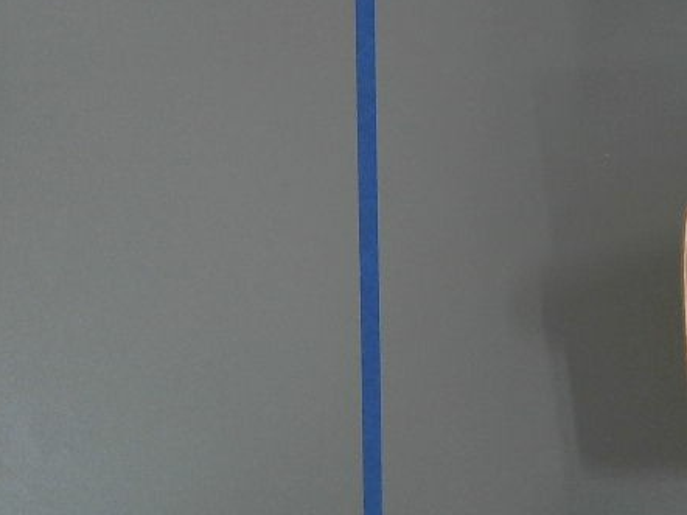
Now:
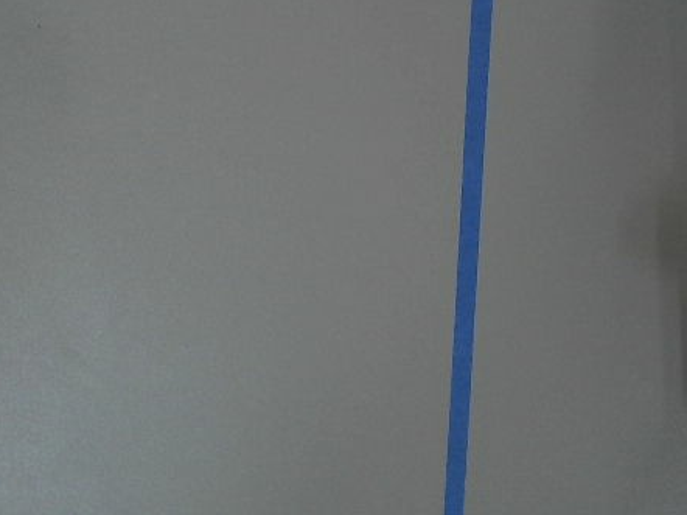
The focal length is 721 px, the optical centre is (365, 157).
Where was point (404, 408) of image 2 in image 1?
[320, 492]
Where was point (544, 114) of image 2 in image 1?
[431, 208]
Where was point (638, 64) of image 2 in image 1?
[512, 158]
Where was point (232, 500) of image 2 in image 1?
out of view
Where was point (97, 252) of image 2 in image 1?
[17, 364]
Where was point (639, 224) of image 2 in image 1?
[525, 303]
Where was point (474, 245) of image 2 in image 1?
[375, 332]
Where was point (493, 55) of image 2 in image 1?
[380, 157]
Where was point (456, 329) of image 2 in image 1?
[363, 412]
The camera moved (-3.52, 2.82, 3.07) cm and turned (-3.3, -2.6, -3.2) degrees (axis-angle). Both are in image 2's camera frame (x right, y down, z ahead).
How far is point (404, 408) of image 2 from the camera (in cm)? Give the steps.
Match in image 1: (320, 492)
Lens distortion: small
Without the rotation = (320, 492) rotated by (3.3, 2.6, 3.2) degrees = (336, 440)
Parallax in x = 336 - 404 = -68 px
Pixels from centre = 336 - 365 = -29 px
Depth = (focal length * move right - pixels from centre * move ahead) / parallax = (721 * (-3.52) - (-29) * 3.07) / (-68) = (-2537.92 - (-89.03)) / (-68) = -2448.89 / (-68) = 36.0 cm
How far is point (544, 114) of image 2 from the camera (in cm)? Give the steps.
Match in image 1: (431, 208)
Lens distortion: small
Without the rotation = (431, 208) rotated by (3.3, 2.6, 3.2) degrees = (462, 171)
Parallax in x = 462 - 544 = -82 px
Pixels from centre = 462 - 365 = 97 px
Depth = (focal length * move right - pixels from centre * move ahead) / parallax = (721 * (-3.52) - 97 * 3.07) / (-82) = (-2537.92 - 297.79) / (-82) = -2835.71 / (-82) = 34.6 cm
